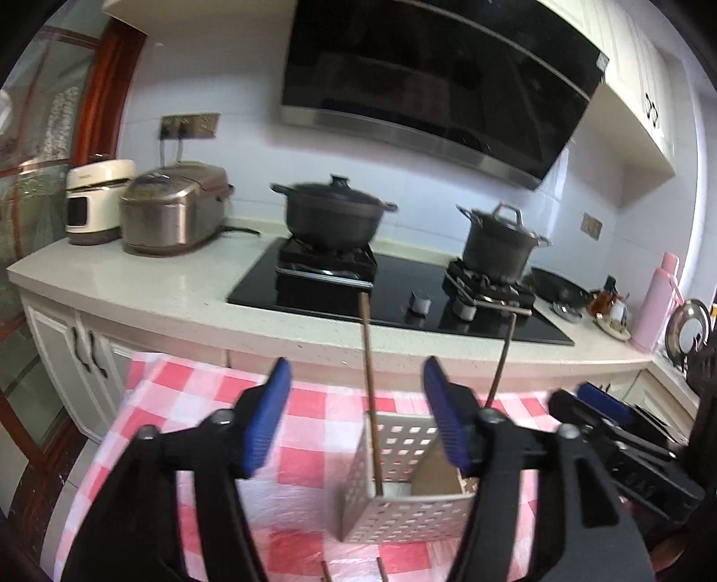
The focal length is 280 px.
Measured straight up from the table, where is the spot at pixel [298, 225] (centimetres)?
The spot at pixel [298, 225] is 20.2 cm above the table.
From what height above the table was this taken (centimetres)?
The camera is 31.5 cm above the table.
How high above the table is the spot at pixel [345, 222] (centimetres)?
Measured up from the table, the spot at pixel [345, 222] is at 22.8 cm.
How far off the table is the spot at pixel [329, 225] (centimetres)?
The spot at pixel [329, 225] is 21.6 cm above the table.
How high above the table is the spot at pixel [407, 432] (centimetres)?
Relative to the table, the height of the spot at pixel [407, 432] is 12.6 cm.
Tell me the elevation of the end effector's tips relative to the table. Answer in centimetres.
The tool tip's height over the table is 23.2 cm.
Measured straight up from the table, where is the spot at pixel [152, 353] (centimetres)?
Relative to the table, the height of the spot at pixel [152, 353] is 0.0 cm.
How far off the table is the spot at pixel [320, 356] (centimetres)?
Relative to the table, the height of the spot at pixel [320, 356] is 7.2 cm.
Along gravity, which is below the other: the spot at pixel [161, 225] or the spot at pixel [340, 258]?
The one that's lower is the spot at pixel [340, 258].
